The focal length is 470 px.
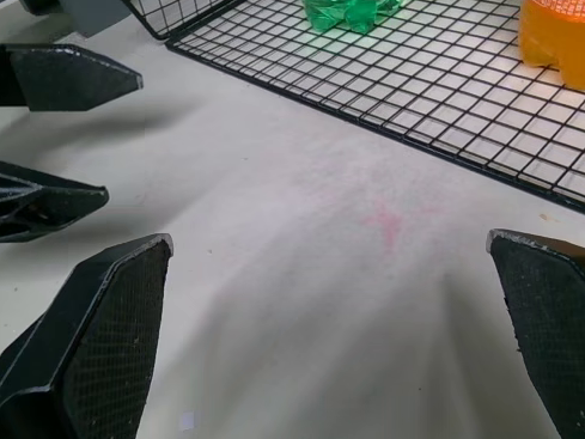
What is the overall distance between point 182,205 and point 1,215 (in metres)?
0.07

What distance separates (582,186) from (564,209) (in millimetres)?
14

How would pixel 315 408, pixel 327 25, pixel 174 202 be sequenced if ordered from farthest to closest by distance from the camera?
1. pixel 327 25
2. pixel 174 202
3. pixel 315 408

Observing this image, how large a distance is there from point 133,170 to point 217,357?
111mm

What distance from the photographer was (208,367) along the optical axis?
0.469 ft

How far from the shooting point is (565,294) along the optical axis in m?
0.08

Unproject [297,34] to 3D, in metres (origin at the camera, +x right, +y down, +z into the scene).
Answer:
(0.003, -0.113, 0.287)

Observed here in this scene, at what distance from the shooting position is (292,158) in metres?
0.20

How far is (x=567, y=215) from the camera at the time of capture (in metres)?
0.16

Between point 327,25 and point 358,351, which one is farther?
point 327,25

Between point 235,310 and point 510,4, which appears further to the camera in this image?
point 510,4

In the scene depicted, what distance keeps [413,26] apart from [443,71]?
5.1 centimetres

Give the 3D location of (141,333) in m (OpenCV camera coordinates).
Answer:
(-0.027, 0.021, 0.085)

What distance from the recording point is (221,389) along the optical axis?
0.451ft

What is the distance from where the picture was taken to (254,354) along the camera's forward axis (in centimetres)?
14.4

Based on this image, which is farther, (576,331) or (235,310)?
(235,310)

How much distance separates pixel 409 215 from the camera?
17.0 cm

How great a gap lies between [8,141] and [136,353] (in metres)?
0.23

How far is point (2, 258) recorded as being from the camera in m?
0.19

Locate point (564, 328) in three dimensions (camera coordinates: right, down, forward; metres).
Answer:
(0.045, 0.018, 0.077)

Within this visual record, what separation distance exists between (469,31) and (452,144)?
9.4 cm

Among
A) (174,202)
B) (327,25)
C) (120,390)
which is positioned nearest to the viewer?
(120,390)

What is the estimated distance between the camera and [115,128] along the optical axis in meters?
0.24
